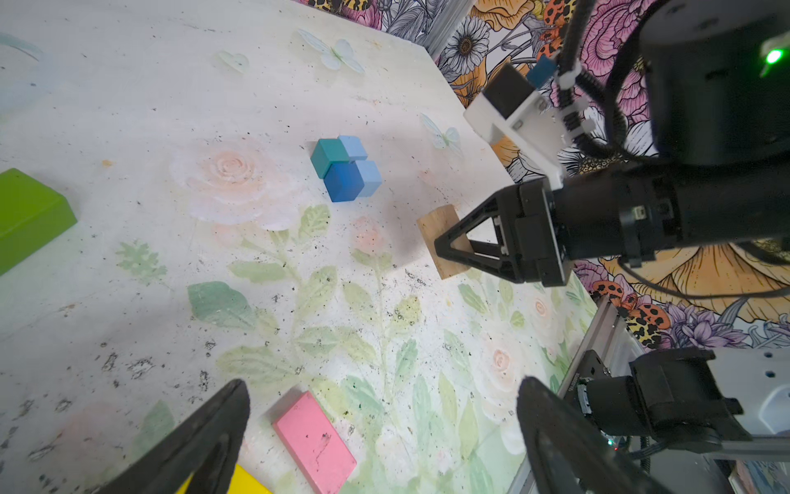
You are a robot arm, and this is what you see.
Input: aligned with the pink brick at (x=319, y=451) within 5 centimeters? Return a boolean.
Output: False
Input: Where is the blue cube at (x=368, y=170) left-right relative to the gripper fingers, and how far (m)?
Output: 0.016 meters left.
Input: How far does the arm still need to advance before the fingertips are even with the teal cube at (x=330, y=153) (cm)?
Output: Approx. 25.7 centimeters.
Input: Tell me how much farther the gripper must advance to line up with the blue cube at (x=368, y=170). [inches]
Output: Approx. 10.6 inches.
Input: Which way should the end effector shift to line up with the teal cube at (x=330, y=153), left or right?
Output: Left.
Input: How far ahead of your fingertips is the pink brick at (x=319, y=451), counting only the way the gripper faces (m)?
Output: Approx. 0.049 meters.
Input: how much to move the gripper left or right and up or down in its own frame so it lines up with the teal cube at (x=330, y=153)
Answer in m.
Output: 0.057 meters left / 0.027 meters up.
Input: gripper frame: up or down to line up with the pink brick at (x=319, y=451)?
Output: Down.
